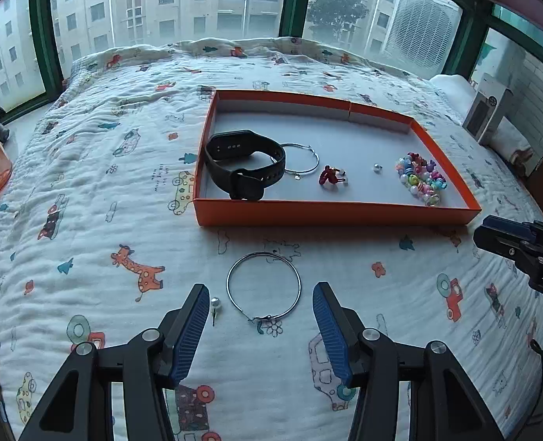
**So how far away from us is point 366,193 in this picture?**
roughly 22.7 centimeters

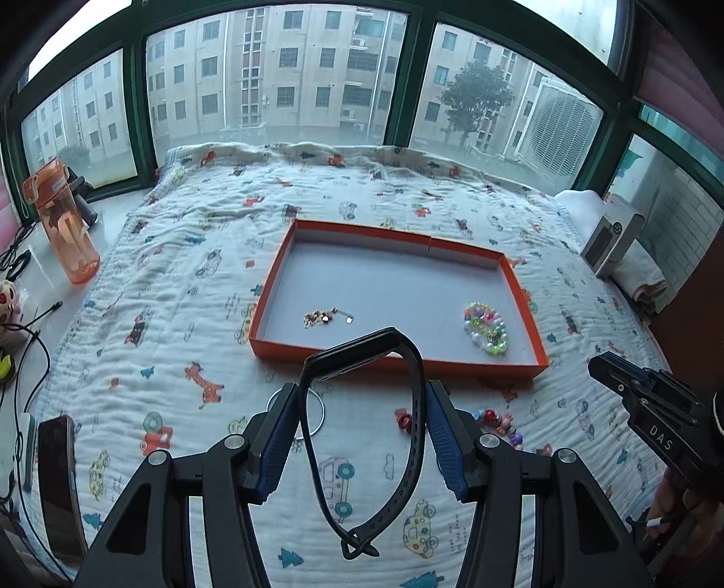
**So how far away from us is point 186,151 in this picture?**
roughly 44.5 centimeters

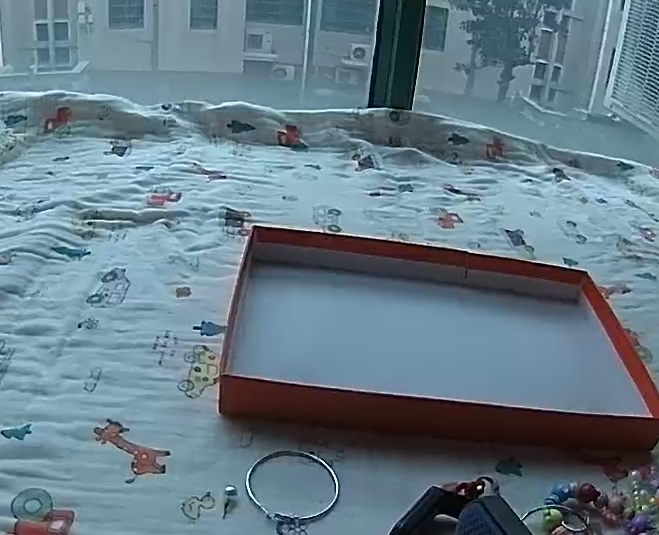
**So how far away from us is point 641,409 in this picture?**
roughly 40.3 centimeters

